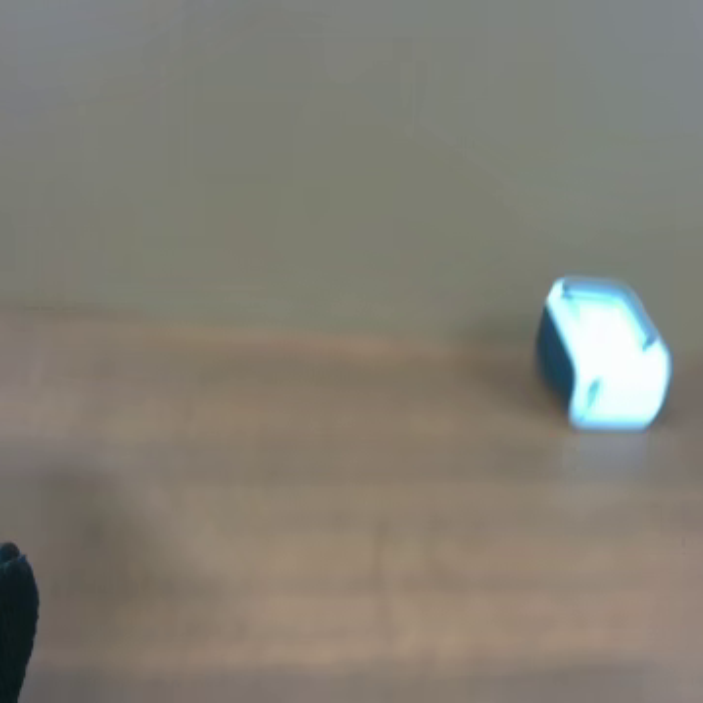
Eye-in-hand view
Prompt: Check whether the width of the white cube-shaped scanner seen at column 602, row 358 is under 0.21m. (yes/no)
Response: Yes

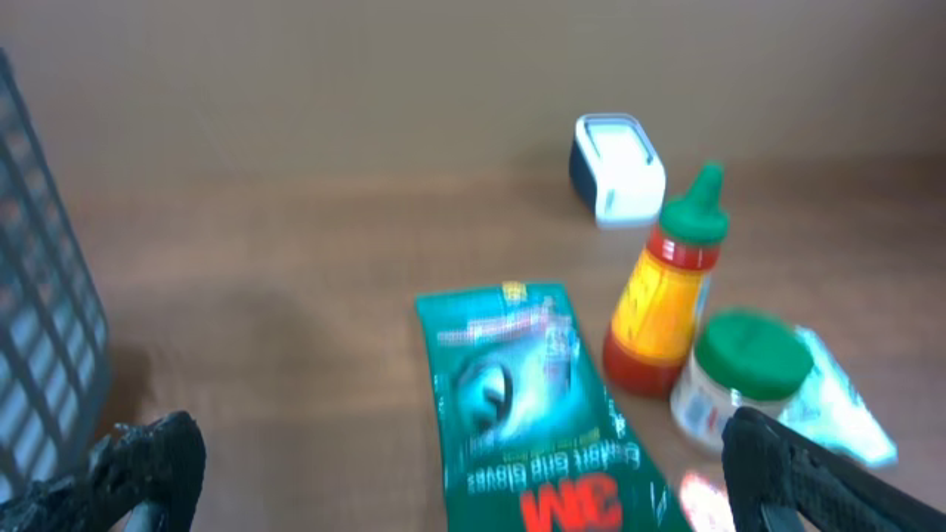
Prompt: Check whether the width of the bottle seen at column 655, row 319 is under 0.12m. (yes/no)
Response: Yes

